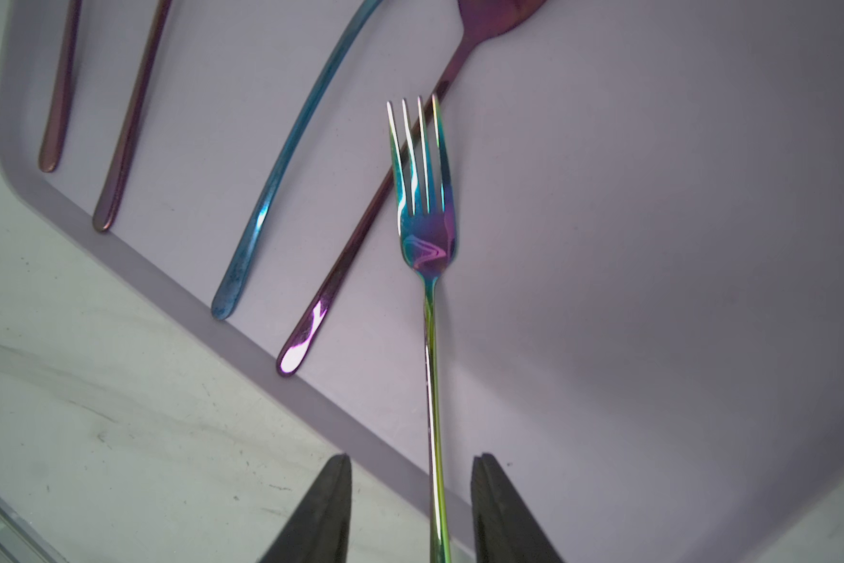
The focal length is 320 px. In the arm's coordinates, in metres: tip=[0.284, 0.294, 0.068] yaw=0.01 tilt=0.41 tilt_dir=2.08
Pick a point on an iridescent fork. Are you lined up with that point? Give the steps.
Iridescent fork: pixel (432, 349)
Spot straight below the gripper: (438, 402)
Offset right in the picture: about -0.003 m
Offset up in the picture: about 0.022 m
Picture right, in the arm's axes = (cos(yaw), sin(yaw)) = (cos(0.01), sin(0.01)) = (1.000, 0.010)
Picture up, in the arm's axes = (-sin(yaw), cos(yaw)) = (-0.010, 1.000)
Move = offset right * picture right + offset up * picture up = -0.003 * (1.000, 0.010) + 0.022 * (-0.010, 1.000) = (-0.003, 0.022) m
Goal = tip + move = (0.284, 0.294) + (-0.003, 0.022) = (0.281, 0.316) m
Length of the move = sqrt((-0.003)^2 + 0.022^2) = 0.022 m
Lined up (within 0.02 m)? 0.022 >= 0.02, so no
